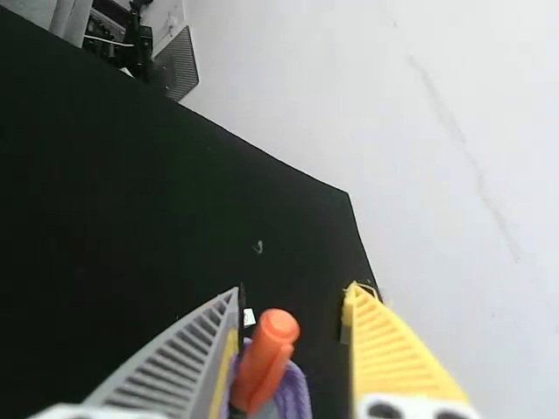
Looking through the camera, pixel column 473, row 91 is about 69 cm away.
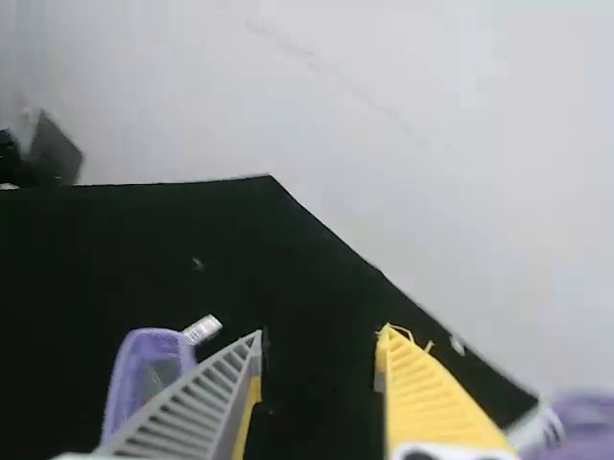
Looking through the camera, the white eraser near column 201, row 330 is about 46 cm away.
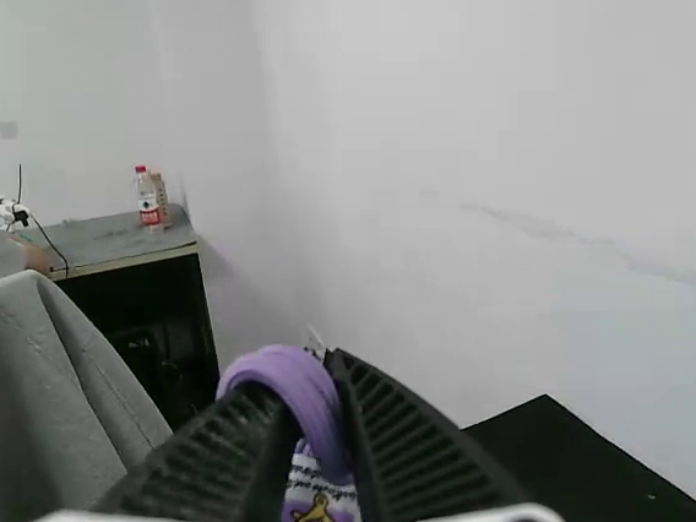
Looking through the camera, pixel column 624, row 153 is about 56 cm away.
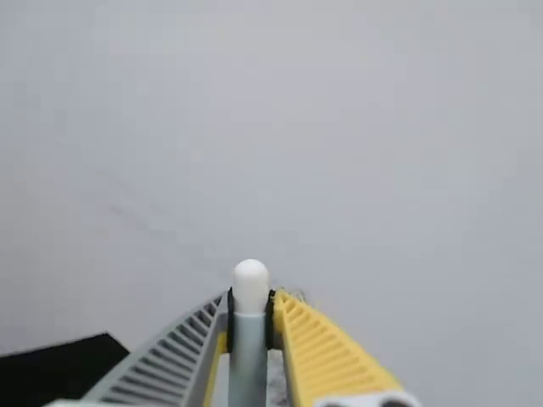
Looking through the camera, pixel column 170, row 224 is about 78 cm away.
